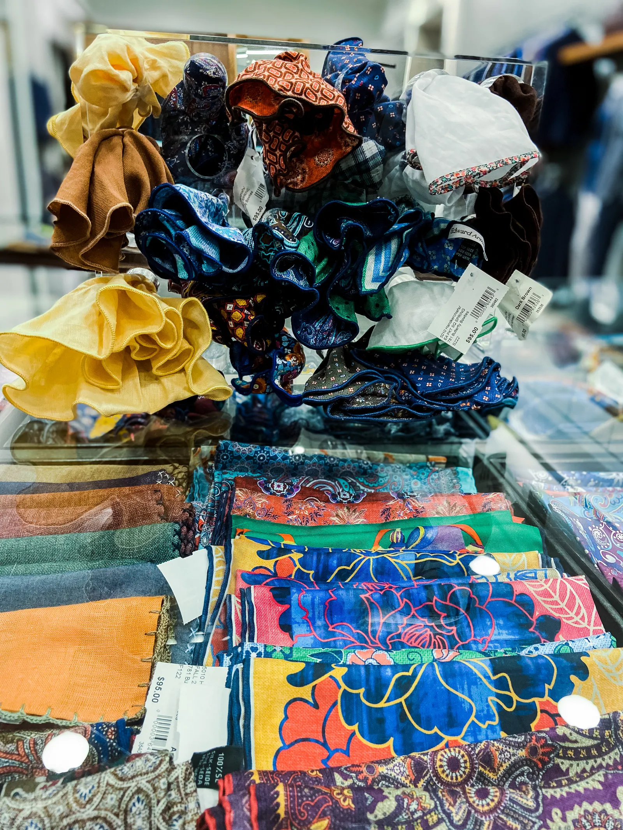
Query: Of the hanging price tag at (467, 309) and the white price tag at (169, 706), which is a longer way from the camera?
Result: The hanging price tag lies farther out.
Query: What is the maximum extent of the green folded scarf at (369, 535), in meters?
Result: It's 0.177 m long.
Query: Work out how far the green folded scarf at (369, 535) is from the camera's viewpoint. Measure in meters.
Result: Roughly 0.426 m from the viewpoint.
